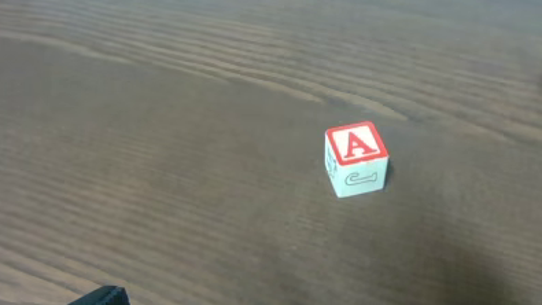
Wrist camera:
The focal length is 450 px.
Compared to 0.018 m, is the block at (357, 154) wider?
Yes.
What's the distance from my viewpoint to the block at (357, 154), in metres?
About 0.252 m from the camera.
